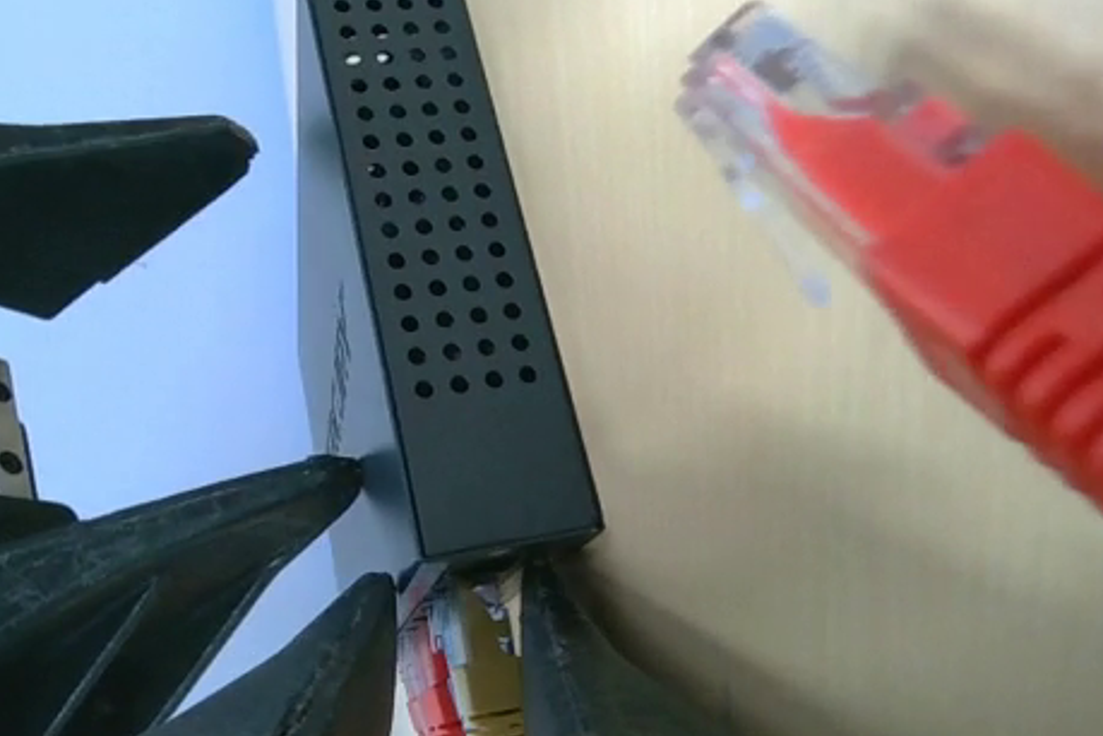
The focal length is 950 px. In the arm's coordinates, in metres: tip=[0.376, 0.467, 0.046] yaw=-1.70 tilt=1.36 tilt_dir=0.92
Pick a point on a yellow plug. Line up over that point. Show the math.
Yellow plug: pixel (486, 696)
Going straight down, the gripper lands at: (456, 591)
Offset right in the picture ≈ 0.007 m
Offset up in the picture ≈ -0.015 m
Picture right, in the arm's axes = (cos(yaw), sin(yaw)) = (cos(-1.70), sin(-1.70)) = (-0.129, -0.992)
Picture up, in the arm's axes = (-sin(yaw), cos(yaw)) = (0.992, -0.129)
Move = offset right × picture right + offset up × picture up = 0.007 × (-0.129, -0.992) + (-0.015) × (0.992, -0.129) = (-0.016, -0.005) m
Target = tip + move = (0.376, 0.467) + (-0.016, -0.005) = (0.360, 0.462) m
Distance to move = √((-0.016)² + (-0.005)²) = 0.017 m
Lined up already (within 0.02 m)? 0.017 < 0.02, so yes
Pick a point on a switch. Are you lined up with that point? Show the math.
Switch: pixel (433, 246)
Going straight down, the gripper lands at: (456, 591)
Offset right in the picture ≈ -0.008 m
Offset up in the picture ≈ 0.052 m
Picture right, in the arm's axes = (cos(yaw), sin(yaw)) = (cos(-1.70), sin(-1.70)) = (-0.129, -0.992)
Picture up, in the arm's axes = (-sin(yaw), cos(yaw)) = (0.992, -0.129)
Move = offset right × picture right + offset up × picture up = -0.008 × (-0.129, -0.992) + 0.052 × (0.992, -0.129) = (0.053, 0.001) m
Target = tip + move = (0.376, 0.467) + (0.053, 0.001) = (0.429, 0.468) m
Distance to move = √(0.053² + 0.001²) = 0.053 m
Lined up (within 0.02 m)? 0.053 ≥ 0.02, so no
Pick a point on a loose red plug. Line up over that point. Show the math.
Loose red plug: pixel (945, 196)
Going straight down, the gripper lands at: (456, 591)
Offset right in the picture ≈ 0.090 m
Offset up in the picture ≈ 0.066 m
Picture right, in the arm's axes = (cos(yaw), sin(yaw)) = (cos(-1.70), sin(-1.70)) = (-0.129, -0.992)
Picture up, in the arm's axes = (-sin(yaw), cos(yaw)) = (0.992, -0.129)
Move = offset right × picture right + offset up × picture up = 0.090 × (-0.129, -0.992) + 0.066 × (0.992, -0.129) = (0.054, -0.098) m
Target = tip + move = (0.376, 0.467) + (0.054, -0.098) = (0.430, 0.369) m
Distance to move = √(0.054² + (-0.098)²) = 0.112 m
Lined up already (within 0.02 m)? 0.112 ≥ 0.02, so no
